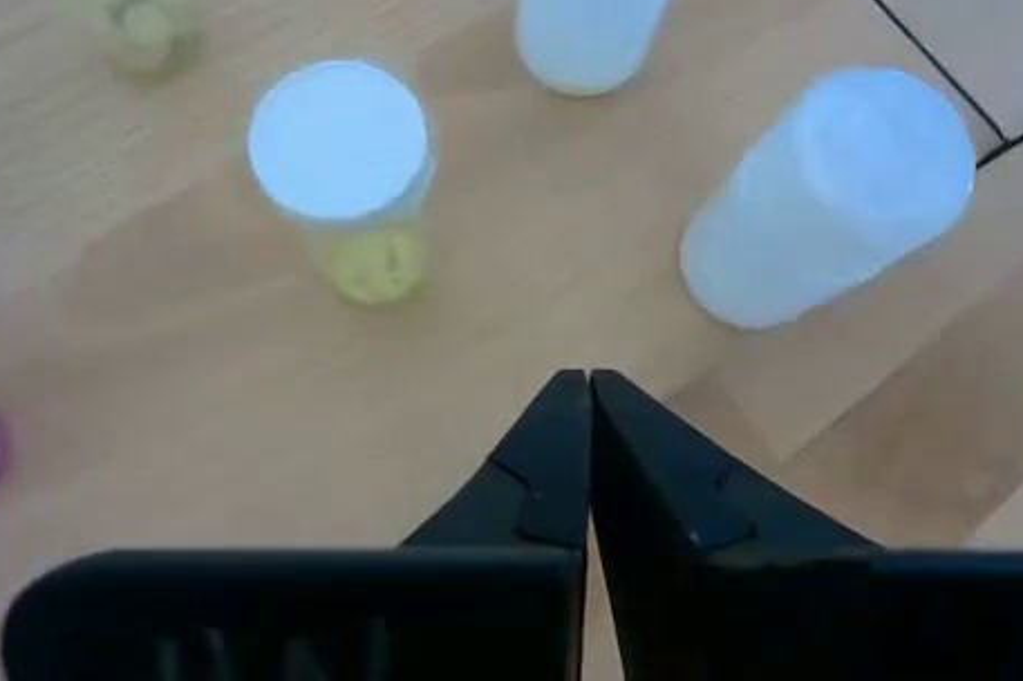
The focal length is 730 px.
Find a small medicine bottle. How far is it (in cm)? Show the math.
Pixel: (339, 140)
Edges: (294, 222), (430, 127)
Size in pixels = sqrt((430 - 294)^2 + (222 - 127)^2) = 166 px
Real size: about 2.5 cm
Distance from the camera = focal length * real size / size in pixels = 730 * 2.5 / 166 = 11.0 cm
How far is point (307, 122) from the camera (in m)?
0.108
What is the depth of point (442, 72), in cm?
18.0
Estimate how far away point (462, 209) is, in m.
0.171
